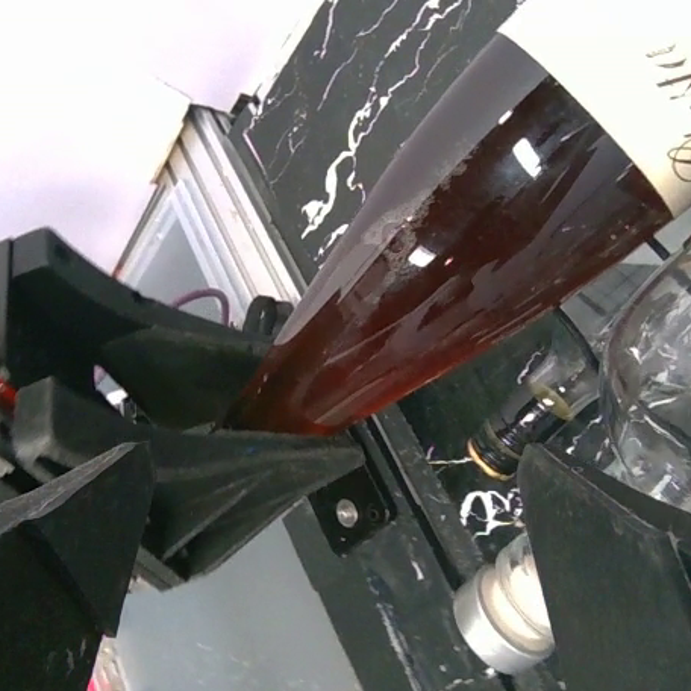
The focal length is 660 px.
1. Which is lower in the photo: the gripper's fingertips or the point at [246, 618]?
The point at [246, 618].
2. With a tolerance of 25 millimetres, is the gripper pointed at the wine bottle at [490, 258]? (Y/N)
N.
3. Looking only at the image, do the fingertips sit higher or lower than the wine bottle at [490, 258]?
Lower.
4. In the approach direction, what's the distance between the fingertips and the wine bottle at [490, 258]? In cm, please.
5.1 centimetres.
